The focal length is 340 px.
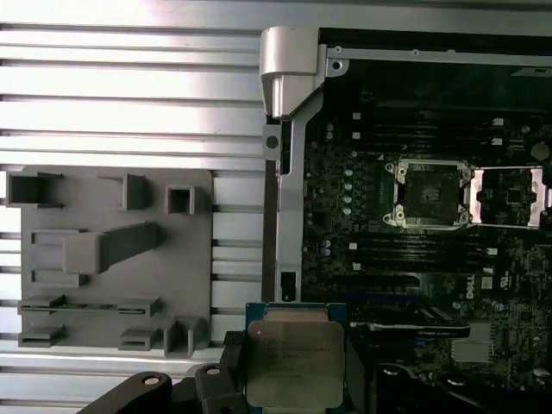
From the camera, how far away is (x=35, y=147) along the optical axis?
39.3 cm

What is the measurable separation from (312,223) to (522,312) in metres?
0.254

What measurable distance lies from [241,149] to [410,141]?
18.5 centimetres

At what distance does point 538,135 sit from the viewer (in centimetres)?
36.6

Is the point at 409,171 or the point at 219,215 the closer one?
the point at 409,171

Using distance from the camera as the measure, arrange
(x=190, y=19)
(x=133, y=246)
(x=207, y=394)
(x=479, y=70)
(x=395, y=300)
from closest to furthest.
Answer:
(x=207, y=394) < (x=479, y=70) < (x=133, y=246) < (x=395, y=300) < (x=190, y=19)

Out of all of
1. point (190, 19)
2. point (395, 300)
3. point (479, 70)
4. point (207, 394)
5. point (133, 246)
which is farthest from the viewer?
point (190, 19)

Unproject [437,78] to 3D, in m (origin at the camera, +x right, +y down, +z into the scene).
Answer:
(0.122, -0.099, 0.254)

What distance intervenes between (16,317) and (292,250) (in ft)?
1.235

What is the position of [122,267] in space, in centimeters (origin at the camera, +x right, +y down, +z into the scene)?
(-17.3, 6.5, 39.0)

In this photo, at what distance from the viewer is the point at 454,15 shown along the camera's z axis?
1.259ft

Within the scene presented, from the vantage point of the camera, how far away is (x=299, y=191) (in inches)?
9.20

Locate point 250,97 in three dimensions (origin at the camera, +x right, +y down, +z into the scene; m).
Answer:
(-0.027, -0.129, 0.388)

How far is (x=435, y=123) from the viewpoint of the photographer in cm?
36.5

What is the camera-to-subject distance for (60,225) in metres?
0.388

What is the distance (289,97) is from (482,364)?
36.6 centimetres

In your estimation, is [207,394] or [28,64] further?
[28,64]

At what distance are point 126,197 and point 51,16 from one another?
0.774ft

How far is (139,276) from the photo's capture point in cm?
39.0

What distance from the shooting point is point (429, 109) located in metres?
0.365

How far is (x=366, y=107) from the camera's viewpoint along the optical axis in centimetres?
35.9

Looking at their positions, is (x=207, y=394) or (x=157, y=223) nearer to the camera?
(x=207, y=394)

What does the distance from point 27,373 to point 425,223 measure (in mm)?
492
